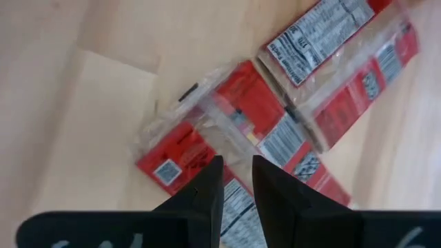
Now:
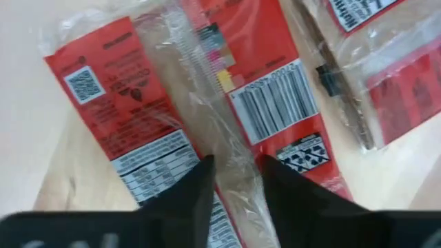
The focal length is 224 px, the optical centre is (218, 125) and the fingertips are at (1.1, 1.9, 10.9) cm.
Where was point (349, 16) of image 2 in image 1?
[296, 77]
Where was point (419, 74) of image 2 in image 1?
[338, 105]
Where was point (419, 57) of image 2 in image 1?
[337, 95]
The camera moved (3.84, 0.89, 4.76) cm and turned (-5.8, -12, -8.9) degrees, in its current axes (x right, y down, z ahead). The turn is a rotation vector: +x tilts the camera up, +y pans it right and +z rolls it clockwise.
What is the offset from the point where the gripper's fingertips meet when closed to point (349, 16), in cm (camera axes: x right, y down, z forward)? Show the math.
Same point in image 1: (296, 77)
Lens distortion: small
Without the rotation = (296, 77) rotated by (5.8, 12, 8.9) degrees = (366, 65)
Disparity in y = 65 − 16 = 49 px
Pixels from centre = 65 − 125 = -60 px
Depth = (focal length × move down − pixels from centre × move ahead) ÷ disparity = (224 × 0.89 − (-60) × 4.76) ÷ 49 = (199.36 − (-285.6)) ÷ 49 = 484.96 ÷ 49 = 9.9 cm
Right of the camera = (x − centre x) × depth ÷ focal length = (349 − 218) × 9.9 ÷ 224 = 5.8 cm
Down from the camera = (y − centre y) × depth ÷ focal length = (16 − 125) × 9.9 ÷ 224 = -4.8 cm
From the fingertips = (right, down, depth) − fingertips = (5.8, -4.8, 9.9) − (1.1, 1.9, 10.9) = (4.7, -6.7, -1.0) cm
Between the fingers? no
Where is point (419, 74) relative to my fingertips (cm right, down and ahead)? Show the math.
Same point in image 1: (338, 105)
Lens distortion: small
Without the rotation = (338, 105) rotated by (5.8, 12, 8.9) degrees = (413, 103)
Disparity in y = 103 − 74 = 29 px
Pixels from centre = 103 − 125 = -22 px
Depth = (focal length × move down − pixels from centre × move ahead) ÷ disparity = (224 × 0.89 − (-22) × 4.76) ÷ 29 = (199.36 − (-104.72)) ÷ 29 = 304.08 ÷ 29 = 10.5 cm
Right of the camera = (x − centre x) × depth ÷ focal length = (419 − 218) × 10.5 ÷ 224 = 9.4 cm
Down from the camera = (y − centre y) × depth ÷ focal length = (74 − 125) × 10.5 ÷ 224 = -2.4 cm
From the fingertips = (right, down, depth) − fingertips = (9.4, -2.4, 10.5) − (1.1, 1.9, 10.9) = (8.3, -4.3, -0.4) cm
Between the fingers? no
